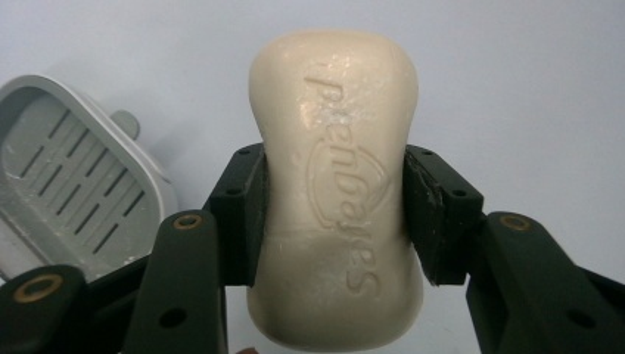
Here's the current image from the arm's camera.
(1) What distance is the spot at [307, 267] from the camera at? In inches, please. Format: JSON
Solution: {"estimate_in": 3.6}
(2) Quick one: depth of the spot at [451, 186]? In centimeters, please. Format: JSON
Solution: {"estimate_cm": 8.2}
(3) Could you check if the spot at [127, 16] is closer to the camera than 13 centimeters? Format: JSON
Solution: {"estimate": false}
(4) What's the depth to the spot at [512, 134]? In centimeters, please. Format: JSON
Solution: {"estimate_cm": 23.2}
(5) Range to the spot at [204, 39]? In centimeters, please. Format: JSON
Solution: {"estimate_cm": 23.2}
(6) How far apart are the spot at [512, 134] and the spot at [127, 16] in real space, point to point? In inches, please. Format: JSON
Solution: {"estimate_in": 11.6}
